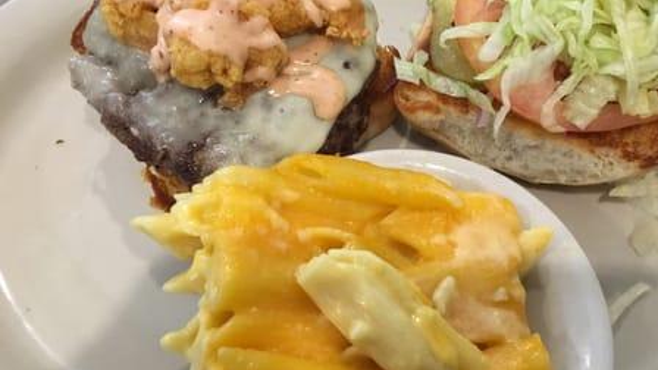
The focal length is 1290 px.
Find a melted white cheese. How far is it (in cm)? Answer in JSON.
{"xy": [200, 110], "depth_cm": 43.3}
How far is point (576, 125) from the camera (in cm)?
43.6
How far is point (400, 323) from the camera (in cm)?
33.7
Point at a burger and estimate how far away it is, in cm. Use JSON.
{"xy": [231, 55], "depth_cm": 42.1}
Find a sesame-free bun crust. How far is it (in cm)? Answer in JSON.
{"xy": [538, 141], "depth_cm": 44.9}
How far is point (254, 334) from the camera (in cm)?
34.5
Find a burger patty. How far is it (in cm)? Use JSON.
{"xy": [185, 107], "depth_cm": 43.4}
